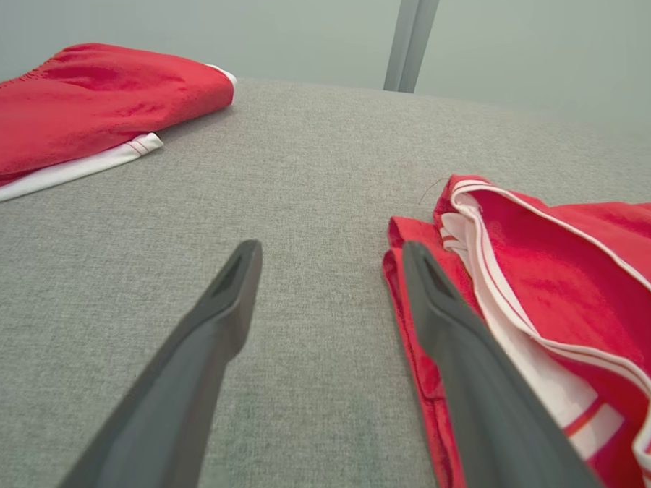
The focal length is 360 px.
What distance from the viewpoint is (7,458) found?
0.12 meters

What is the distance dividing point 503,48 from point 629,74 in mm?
292

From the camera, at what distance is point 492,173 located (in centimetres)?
27.0

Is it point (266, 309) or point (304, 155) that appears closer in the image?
point (266, 309)

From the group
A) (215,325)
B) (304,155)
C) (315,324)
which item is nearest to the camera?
(215,325)

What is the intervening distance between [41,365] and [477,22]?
2.568 feet

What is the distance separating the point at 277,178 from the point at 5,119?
17.1 cm

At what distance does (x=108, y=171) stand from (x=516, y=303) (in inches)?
9.64

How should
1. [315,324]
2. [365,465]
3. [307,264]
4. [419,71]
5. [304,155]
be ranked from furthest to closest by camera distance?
[419,71] > [304,155] > [307,264] > [315,324] > [365,465]

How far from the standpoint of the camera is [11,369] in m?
0.14

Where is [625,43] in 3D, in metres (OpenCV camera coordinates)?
(0.588, -0.393, 0.660)

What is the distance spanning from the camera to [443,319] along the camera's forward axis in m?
0.08

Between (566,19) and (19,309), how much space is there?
2.878 feet

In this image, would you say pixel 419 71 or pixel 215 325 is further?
pixel 419 71

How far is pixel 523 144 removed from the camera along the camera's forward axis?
313mm

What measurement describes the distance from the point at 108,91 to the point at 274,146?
0.399 ft

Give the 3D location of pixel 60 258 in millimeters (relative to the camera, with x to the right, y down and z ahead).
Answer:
(-133, 7, 173)

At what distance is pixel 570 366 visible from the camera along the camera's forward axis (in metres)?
0.15

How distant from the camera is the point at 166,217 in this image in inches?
7.85

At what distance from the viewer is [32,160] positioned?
0.20 meters

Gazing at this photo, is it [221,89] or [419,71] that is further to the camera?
[419,71]

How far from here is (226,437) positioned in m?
0.13

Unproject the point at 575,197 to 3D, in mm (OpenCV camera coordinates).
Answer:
(184, -34, 259)
